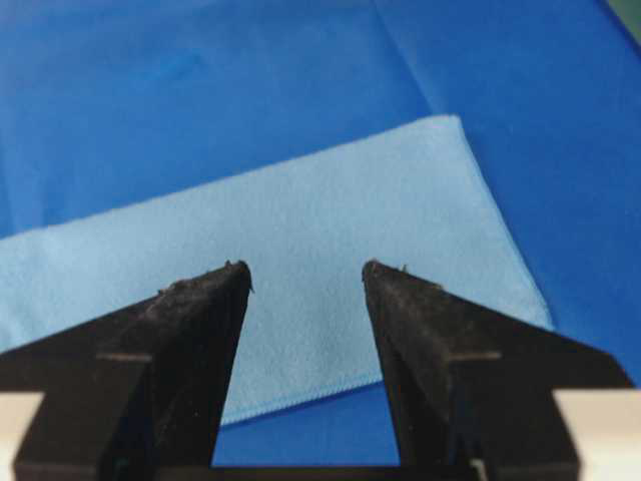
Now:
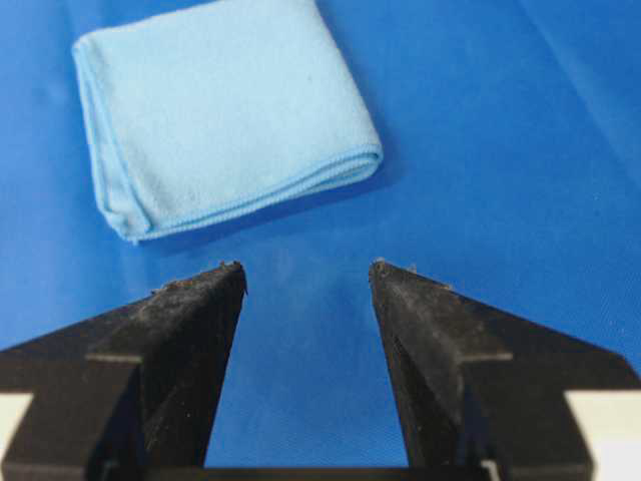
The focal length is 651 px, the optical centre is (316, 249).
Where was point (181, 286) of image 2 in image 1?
on the gripper
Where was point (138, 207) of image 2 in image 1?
hidden
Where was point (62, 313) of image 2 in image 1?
out of view
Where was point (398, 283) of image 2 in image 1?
on the gripper
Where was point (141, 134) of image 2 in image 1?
hidden
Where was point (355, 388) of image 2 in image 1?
out of view
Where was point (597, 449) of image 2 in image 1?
on the gripper
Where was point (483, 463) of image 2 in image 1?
on the gripper
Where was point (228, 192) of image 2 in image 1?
hidden
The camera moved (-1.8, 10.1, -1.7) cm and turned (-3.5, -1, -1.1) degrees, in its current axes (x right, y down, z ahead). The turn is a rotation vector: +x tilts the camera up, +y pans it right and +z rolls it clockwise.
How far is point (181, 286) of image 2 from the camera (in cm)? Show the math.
In image 1: it moves with the camera, so can't triangulate
Depth by eye ≈ 12.7 cm
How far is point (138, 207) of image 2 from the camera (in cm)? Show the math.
In image 1: hidden, so can't triangulate
Depth by eye ≈ 33.5 cm
